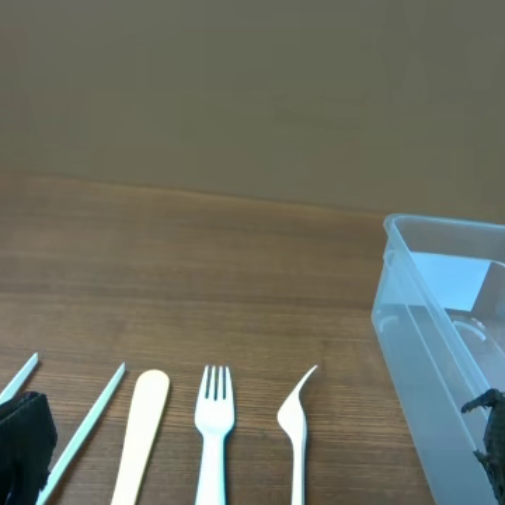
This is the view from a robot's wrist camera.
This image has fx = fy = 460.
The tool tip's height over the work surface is 173 millimeters.
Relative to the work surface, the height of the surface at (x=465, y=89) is 178 millimeters.
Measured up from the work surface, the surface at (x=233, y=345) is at 0 millimeters.
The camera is 250 millimeters above the work surface.
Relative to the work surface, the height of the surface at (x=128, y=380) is 0 millimeters.
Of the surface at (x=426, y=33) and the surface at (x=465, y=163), the surface at (x=465, y=163) is lower.
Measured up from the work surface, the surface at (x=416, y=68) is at 193 millimeters.
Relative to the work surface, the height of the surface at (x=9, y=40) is 163 millimeters.
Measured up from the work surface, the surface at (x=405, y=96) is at 160 millimeters.
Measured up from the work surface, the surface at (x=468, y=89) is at 178 millimeters.
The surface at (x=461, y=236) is 88 millimeters above the work surface.
